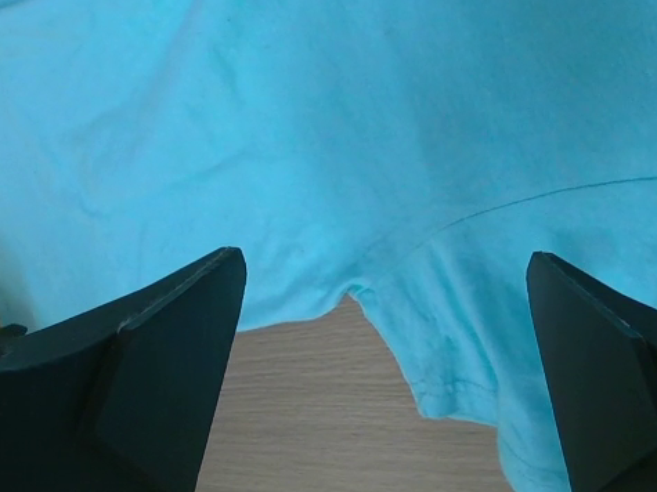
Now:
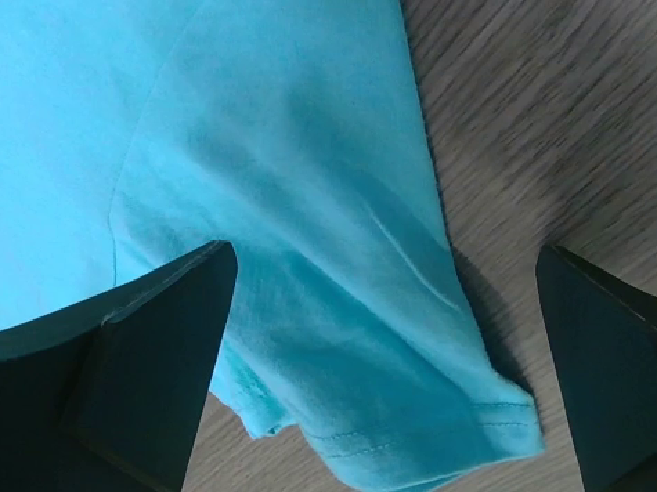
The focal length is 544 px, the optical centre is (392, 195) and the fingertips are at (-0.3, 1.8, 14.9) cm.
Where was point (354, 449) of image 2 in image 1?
[543, 482]
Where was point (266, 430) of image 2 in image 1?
[438, 416]
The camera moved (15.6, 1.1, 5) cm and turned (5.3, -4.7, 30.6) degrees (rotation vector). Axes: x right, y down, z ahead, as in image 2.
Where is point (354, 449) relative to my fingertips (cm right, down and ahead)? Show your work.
In image 1: (543, 482)
Lens distortion: small
Corrected for the turn = (543, 482) rotated by (-5.3, 4.7, -30.6) degrees = (750, 418)
Parallax in x = 750 - 354 = 396 px
Pixels from centre = 750 - 392 = 358 px
Depth = (focal length × move right - pixels from centre × move ahead) / parallax = (544 × 15.6 - 358 × 5) / 396 = (8486.4 - 1790) / 396 = 6696.4 / 396 = 16.9 cm
Right of the camera = (x - centre x) × depth / focal length = (354 - 392) × 16.9 / 544 = -1.2 cm
Down from the camera = (y - centre y) × depth / focal length = (449 - 195) × 16.9 / 544 = 7.9 cm
From the fingertips = (right, down, depth) - fingertips = (-1.2, 7.9, 16.9) - (-0.3, 1.8, 14.9) = (-0.9, 6.1, 2.0) cm
Between the fingers? no
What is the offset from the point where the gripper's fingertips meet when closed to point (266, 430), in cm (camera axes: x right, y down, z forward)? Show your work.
In image 1: (438, 416)
Lens distortion: small
Corrected for the turn = (438, 416) rotated by (-5.3, 4.7, -30.6) degrees = (611, 409)
Parallax in x = 611 - 266 = 345 px
Pixels from centre = 611 - 392 = 219 px
Depth = (focal length × move right - pixels from centre × move ahead) / parallax = (544 × 15.6 - 219 × 5) / 345 = (8486.4 - 1095) / 345 = 7391.4 / 345 = 21.4 cm
Right of the camera = (x - centre x) × depth / focal length = (266 - 392) × 21.4 / 544 = -5.0 cm
Down from the camera = (y - centre y) × depth / focal length = (430 - 195) × 21.4 / 544 = 9.2 cm
From the fingertips = (right, down, depth) - fingertips = (-5.0, 9.2, 21.4) - (-0.3, 1.8, 14.9) = (-4.7, 7.4, 6.5) cm
Between the fingers? no
